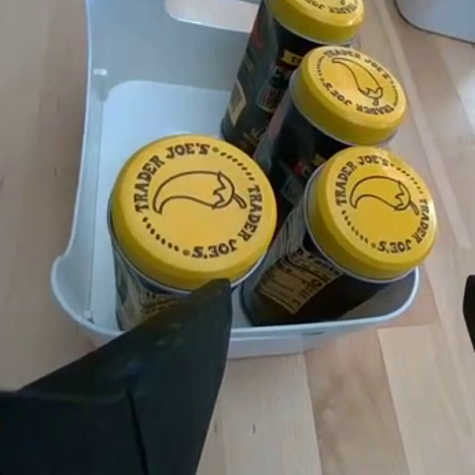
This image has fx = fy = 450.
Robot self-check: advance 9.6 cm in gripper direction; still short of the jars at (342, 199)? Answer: No.
